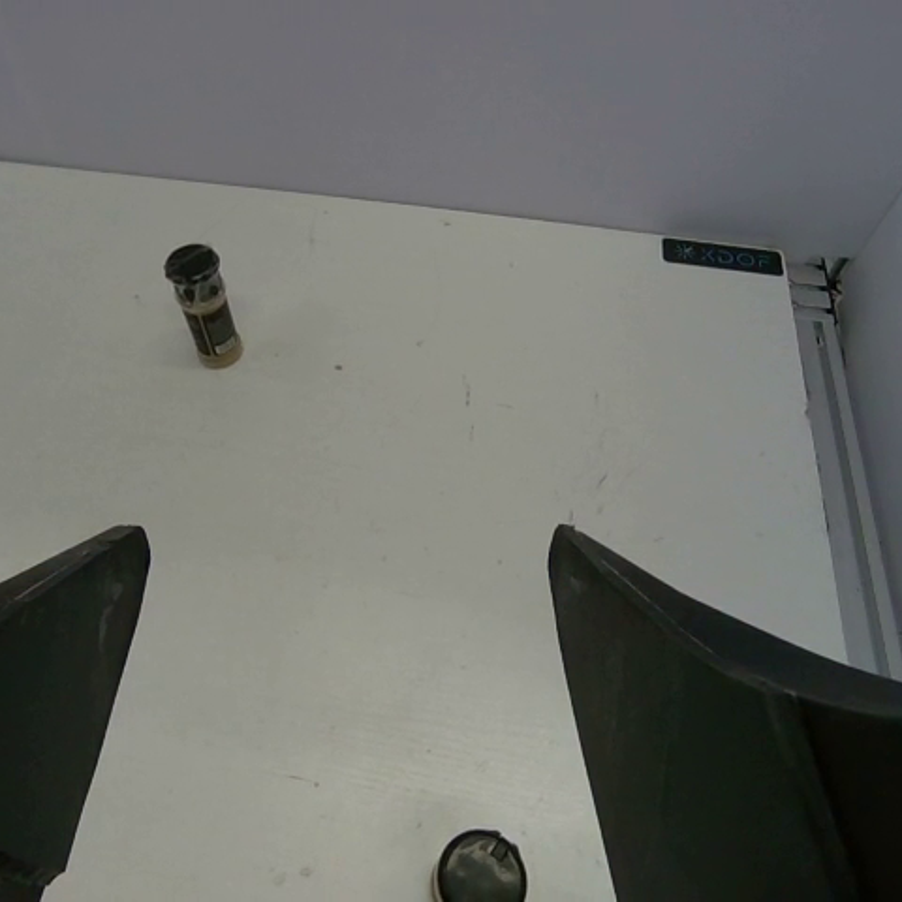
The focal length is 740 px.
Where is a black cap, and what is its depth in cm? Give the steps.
Location: (190, 264)
Edge pixels: (166, 264), (218, 264)
Size in pixels = 218 - 166 = 52 px
Actual size ~ 4.0 cm
Distance = focal length * actual size / size in pixels = 740 * 4.0 / 52 = 56.9 cm
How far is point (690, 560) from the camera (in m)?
0.528
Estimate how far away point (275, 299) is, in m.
0.670
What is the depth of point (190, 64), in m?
0.654
